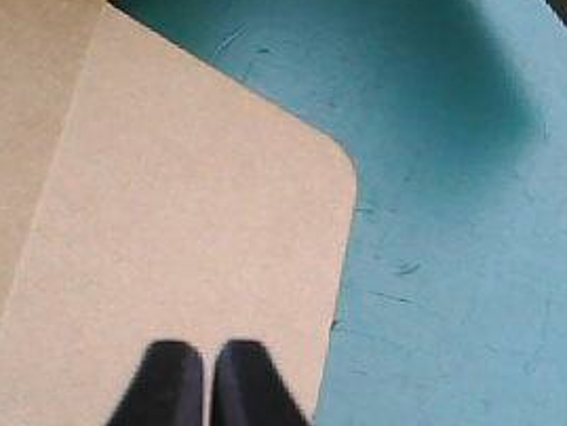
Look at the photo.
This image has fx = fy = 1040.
distance camera to the spot at [546, 264]: 350 millimeters
the spot at [302, 13] depth: 372 millimeters
the spot at [317, 296] z-depth: 330 millimeters
depth to the spot at [17, 60]: 340 millimeters
depth at the spot at [443, 424]: 324 millimeters
the spot at [34, 332] depth from viewpoint: 308 millimeters
